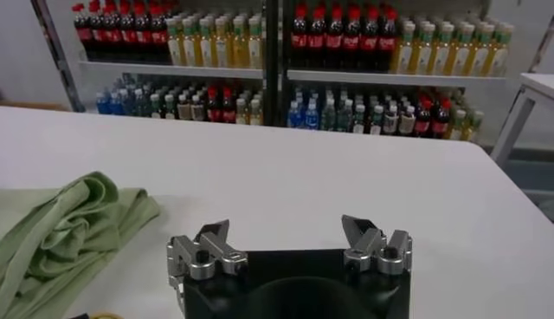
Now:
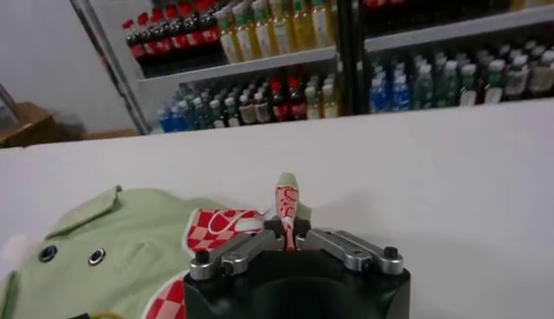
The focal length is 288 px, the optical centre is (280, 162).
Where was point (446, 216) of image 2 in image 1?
[259, 180]
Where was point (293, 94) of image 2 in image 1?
[226, 102]
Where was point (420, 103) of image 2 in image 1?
[324, 127]
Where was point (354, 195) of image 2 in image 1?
[219, 167]
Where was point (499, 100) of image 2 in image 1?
[379, 135]
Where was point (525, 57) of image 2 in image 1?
[396, 107]
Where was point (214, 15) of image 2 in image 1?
[165, 20]
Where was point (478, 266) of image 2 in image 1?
[260, 200]
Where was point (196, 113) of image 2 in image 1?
[136, 102]
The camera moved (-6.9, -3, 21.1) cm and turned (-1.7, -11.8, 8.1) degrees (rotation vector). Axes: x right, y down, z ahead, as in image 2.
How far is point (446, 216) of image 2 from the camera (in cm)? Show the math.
In image 1: (259, 180)
Lens distortion: small
Corrected for the turn = (259, 180) rotated by (1.7, 11.8, -8.1) degrees = (321, 170)
Disparity in x = 321 - 446 = -125 px
Pixels from centre = 321 - 280 = 41 px
Depth = (focal length · move right - pixels from centre · move ahead) / disparity = (288 · (-6.9) - 41 · 21.1) / (-125) = (-1987.2 - 865.1) / (-125) = -2852.3 / (-125) = 22.8 cm
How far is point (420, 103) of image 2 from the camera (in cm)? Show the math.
In image 1: (324, 127)
Lens distortion: small
Corrected for the turn = (324, 127) rotated by (1.7, 11.8, -8.1) degrees = (381, 106)
Disparity in x = 381 - 420 = -39 px
Pixels from centre = 381 - 280 = 101 px
Depth = (focal length · move right - pixels from centre · move ahead) / disparity = (288 · (-6.9) - 101 · 21.1) / (-39) = (-1987.2 - 2131.1) / (-39) = -4118.3 / (-39) = 105.6 cm
